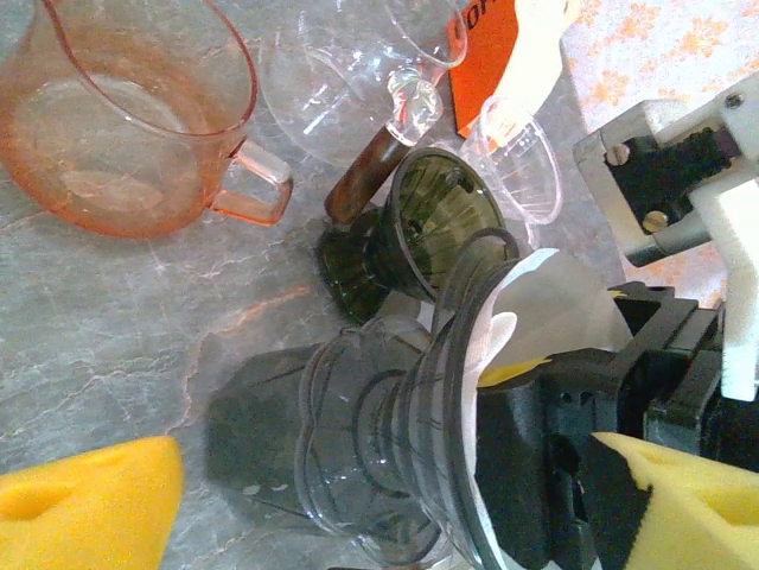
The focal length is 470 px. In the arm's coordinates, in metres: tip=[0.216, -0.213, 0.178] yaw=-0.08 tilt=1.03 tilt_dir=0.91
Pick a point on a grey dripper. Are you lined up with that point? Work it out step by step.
Grey dripper: pixel (356, 416)
Where the gripper would land, going straight down: (136, 457)
Gap right in the image ≈ 0.050 m
Gap up in the image ≈ 0.015 m
Image right, in the arm's axes = (cos(yaw), sin(yaw)) = (cos(-0.08), sin(-0.08)) = (0.997, -0.080)
Image up, in the arm's axes = (-sin(yaw), cos(yaw)) = (0.080, 0.997)
Move = gap right × image right + gap up × image up = 0.050 × (0.997, -0.080) + 0.015 × (0.080, 0.997) = (0.051, 0.011) m
New position = tip + move = (0.216, -0.213) + (0.051, 0.011) = (0.267, -0.202) m
Distance to move = √(0.051² + 0.011²) = 0.052 m
Lined up (within 0.02 m)? 0.052 ≥ 0.02, so no
